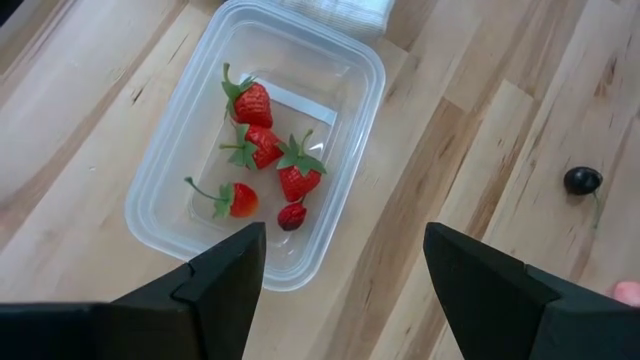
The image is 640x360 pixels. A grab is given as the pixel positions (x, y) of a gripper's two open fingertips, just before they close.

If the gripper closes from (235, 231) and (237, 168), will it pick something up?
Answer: Yes

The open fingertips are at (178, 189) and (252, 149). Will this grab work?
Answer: No

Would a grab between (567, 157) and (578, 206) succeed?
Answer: Yes

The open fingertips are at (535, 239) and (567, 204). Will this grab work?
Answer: No

